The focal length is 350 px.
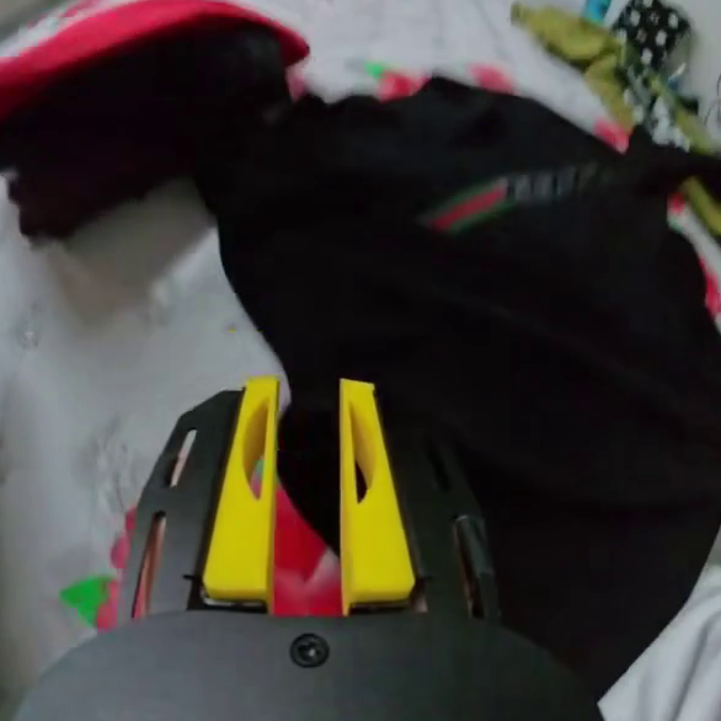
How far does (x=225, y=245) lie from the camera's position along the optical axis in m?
0.279

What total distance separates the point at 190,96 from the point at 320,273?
0.198 metres

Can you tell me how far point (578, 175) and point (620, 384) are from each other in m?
0.268

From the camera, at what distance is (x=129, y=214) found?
28.4 cm

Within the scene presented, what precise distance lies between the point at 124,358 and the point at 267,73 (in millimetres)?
279

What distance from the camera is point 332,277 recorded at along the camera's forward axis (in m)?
0.269

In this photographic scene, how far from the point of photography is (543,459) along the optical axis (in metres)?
0.246

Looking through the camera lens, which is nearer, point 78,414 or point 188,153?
point 78,414

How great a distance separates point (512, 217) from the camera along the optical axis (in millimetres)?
318

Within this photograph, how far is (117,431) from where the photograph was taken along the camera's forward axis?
225mm

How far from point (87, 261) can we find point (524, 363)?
1.339 feet

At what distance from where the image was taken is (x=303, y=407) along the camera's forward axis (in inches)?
9.36

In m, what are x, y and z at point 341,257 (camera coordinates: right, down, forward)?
(-0.015, -0.084, 0.276)

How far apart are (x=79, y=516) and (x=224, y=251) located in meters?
0.256

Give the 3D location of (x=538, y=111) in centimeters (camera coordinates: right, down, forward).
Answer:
(26.0, -35.2, 38.8)

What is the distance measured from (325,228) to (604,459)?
1.025 ft

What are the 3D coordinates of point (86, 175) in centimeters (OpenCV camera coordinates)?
(-24.0, -17.5, 22.5)

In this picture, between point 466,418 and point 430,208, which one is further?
point 430,208

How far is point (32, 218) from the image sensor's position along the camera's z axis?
22.4cm

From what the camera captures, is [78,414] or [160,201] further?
[160,201]

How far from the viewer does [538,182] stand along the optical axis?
0.347 metres
